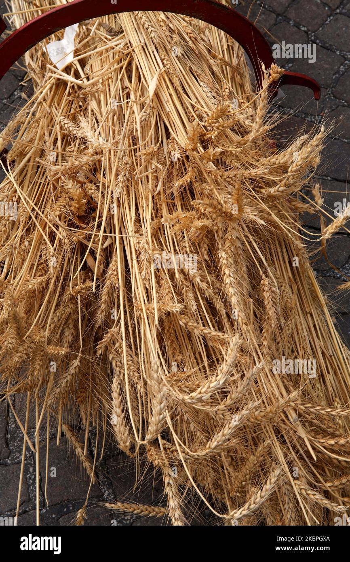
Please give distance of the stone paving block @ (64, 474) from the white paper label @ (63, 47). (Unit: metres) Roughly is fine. Estimated: 0.62 metres.
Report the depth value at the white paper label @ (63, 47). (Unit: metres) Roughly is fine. Roughly 0.87 metres from the viewpoint.
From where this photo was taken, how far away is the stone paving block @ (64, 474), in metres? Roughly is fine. The stone paving block @ (64, 474) sits about 0.94 metres away.
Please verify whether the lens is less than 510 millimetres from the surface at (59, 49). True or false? False.
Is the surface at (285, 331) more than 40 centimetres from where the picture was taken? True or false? True.
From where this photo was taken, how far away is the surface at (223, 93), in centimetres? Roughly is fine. Estimated at 84 centimetres.
